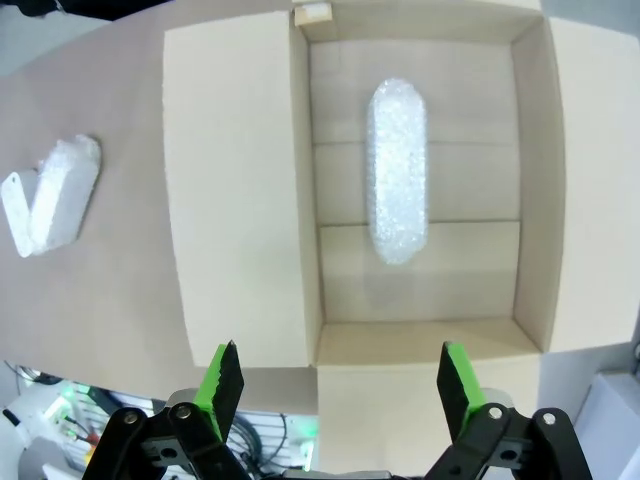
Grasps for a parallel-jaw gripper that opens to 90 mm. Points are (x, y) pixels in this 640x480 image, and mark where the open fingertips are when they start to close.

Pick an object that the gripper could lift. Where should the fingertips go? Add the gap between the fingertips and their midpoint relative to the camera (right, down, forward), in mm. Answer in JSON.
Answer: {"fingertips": [[356, 170], [432, 170]], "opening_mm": 77, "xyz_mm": [74, -80, 354]}

